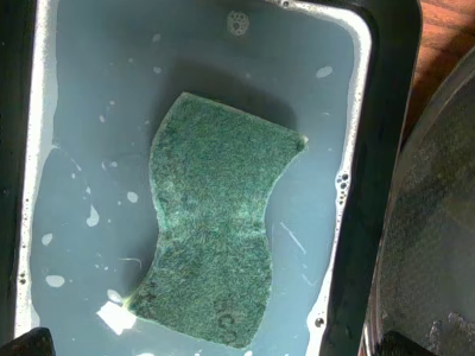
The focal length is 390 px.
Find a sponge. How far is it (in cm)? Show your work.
Location: (213, 226)
Edge pixels: (183, 334), (237, 110)
Size in pixels = sqrt((237 - 183)^2 + (334 - 110)^2) = 230 px
Physical size ≈ 11.3 cm
Depth = focal length * physical size / size in pixels = 390 * 11.3 / 230 = 19.2 cm
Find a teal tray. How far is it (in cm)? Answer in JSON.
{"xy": [5, 178], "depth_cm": 18.3}
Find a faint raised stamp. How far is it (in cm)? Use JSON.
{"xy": [473, 337], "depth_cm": 24.4}
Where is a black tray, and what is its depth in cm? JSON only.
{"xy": [388, 36], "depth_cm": 19.6}
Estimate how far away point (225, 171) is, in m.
0.187
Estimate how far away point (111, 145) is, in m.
0.202
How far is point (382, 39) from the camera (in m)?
0.200
